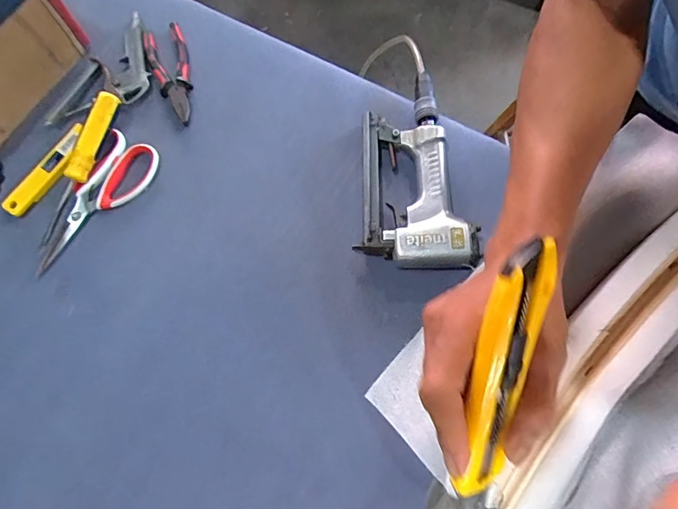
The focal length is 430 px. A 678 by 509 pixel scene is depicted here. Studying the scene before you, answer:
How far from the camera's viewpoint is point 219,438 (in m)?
0.443

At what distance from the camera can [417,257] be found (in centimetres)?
46.2

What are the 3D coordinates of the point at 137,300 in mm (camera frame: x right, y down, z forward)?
(-226, 52, 481)

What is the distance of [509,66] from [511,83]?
0.075 meters

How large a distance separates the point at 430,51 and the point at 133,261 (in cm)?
136.2

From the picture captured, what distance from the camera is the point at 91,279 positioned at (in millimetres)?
484

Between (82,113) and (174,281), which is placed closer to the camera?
(174,281)

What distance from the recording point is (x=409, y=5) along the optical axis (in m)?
1.443

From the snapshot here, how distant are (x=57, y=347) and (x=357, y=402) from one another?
32.8cm

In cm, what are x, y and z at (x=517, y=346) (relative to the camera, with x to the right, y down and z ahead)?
(9.1, 4.7, 21.9)

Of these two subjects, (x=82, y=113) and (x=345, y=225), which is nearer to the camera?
(x=345, y=225)

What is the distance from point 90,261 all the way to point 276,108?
0.950ft

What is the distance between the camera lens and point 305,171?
0.528 meters

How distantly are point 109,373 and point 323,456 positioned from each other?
245 mm

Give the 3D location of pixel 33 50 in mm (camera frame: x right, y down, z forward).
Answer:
(-362, -241, 507)

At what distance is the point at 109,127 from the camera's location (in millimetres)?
522

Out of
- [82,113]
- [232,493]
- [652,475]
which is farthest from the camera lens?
[82,113]

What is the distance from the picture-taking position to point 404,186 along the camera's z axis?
508mm

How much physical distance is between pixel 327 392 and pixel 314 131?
316mm

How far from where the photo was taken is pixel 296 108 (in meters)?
0.553

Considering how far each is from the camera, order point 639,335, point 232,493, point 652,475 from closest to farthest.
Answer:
1. point 652,475
2. point 639,335
3. point 232,493

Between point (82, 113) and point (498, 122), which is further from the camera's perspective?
point (498, 122)

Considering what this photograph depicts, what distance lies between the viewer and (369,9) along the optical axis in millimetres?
1420
